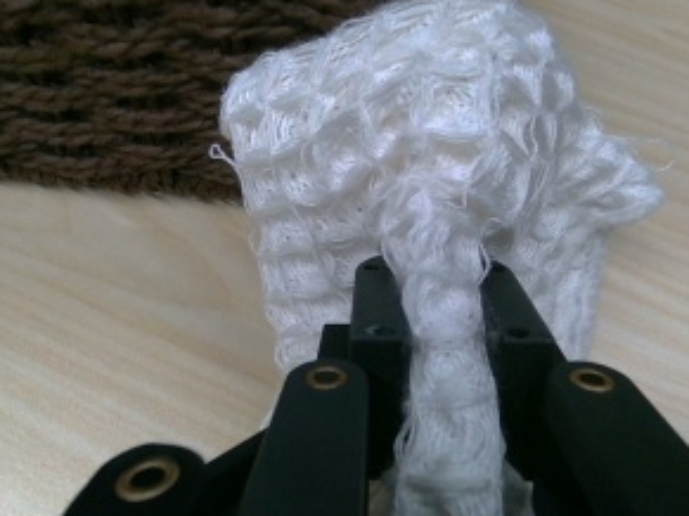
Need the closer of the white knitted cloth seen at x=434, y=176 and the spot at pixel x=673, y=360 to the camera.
The white knitted cloth seen at x=434, y=176
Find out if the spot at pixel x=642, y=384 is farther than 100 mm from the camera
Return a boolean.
True
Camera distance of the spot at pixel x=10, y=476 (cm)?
Approx. 12.5 cm
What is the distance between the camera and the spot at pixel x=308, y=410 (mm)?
Approx. 64 mm
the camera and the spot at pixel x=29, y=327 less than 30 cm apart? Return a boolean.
True
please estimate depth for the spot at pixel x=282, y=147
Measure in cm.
Approx. 10.1 cm
